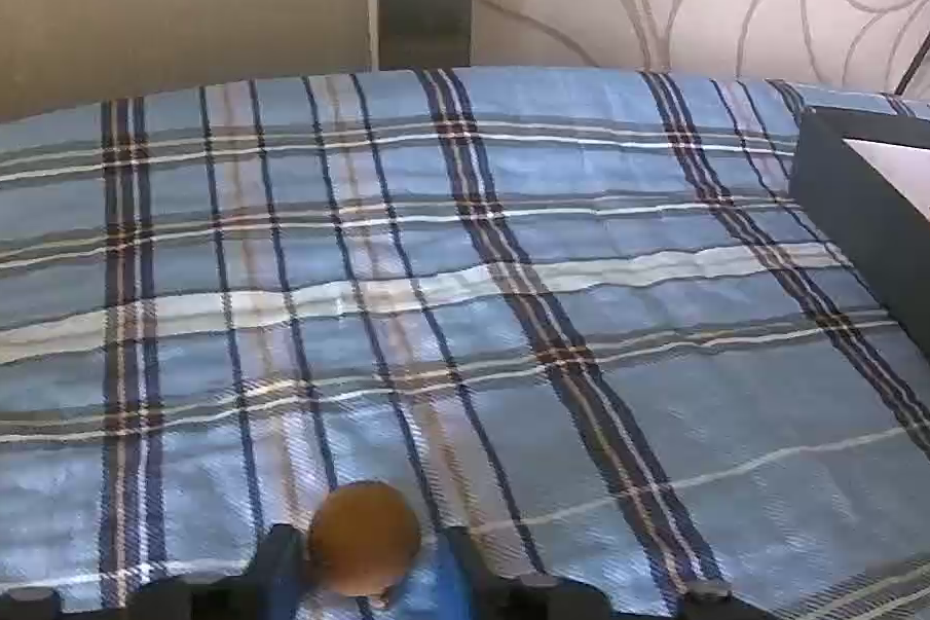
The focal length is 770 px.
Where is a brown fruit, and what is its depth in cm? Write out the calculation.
Position in the image: (363, 535)
Edge pixels: (336, 592), (390, 486)
Size in pixels = sqrt((390 - 336)**2 + (592 - 486)**2) = 119 px
True size ~ 2.5 cm
Depth = focal length * true size / size in pixels = 770 * 2.5 / 119 = 16.2 cm
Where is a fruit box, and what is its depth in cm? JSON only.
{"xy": [871, 177], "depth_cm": 23.8}
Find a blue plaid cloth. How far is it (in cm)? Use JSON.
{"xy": [101, 344], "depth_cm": 22.5}
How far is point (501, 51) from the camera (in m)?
0.465
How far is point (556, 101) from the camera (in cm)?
30.1
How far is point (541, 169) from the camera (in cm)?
28.6
